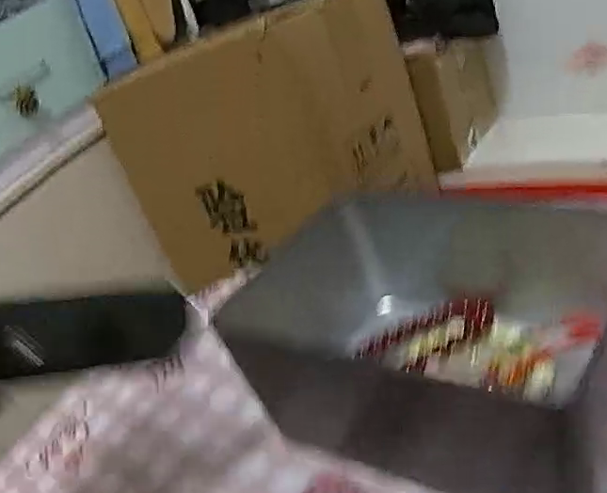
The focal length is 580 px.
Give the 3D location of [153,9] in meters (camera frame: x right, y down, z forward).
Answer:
(-0.331, -0.500, 1.125)

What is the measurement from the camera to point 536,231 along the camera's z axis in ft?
0.683

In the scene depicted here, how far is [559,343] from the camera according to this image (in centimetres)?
21.1

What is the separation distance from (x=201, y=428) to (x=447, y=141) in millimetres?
978

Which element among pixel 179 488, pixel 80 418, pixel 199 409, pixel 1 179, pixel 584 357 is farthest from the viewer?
pixel 1 179

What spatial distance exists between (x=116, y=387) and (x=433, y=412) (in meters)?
0.238

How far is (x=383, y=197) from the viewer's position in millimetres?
251

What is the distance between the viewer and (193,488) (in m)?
0.238

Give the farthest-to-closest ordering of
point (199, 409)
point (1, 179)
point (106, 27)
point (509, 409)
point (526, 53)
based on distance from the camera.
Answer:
point (526, 53) > point (106, 27) > point (1, 179) > point (199, 409) > point (509, 409)

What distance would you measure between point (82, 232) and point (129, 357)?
0.949 m

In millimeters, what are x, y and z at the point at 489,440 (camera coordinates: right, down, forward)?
(50, 53, 147)

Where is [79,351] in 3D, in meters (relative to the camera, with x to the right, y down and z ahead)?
(-0.055, 0.022, 0.133)

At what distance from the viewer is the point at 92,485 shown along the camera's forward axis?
0.269m

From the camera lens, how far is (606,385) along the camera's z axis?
13.7 centimetres

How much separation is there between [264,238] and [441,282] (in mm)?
735

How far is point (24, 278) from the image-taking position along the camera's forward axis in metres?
0.922

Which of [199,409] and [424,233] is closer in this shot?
[424,233]

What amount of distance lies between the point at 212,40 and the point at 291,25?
0.135 meters

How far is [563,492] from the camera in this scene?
14.1 centimetres

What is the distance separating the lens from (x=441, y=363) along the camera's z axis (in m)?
0.229

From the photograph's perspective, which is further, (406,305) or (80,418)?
(80,418)

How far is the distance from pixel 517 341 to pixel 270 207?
0.731 meters

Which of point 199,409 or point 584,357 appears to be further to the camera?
point 199,409
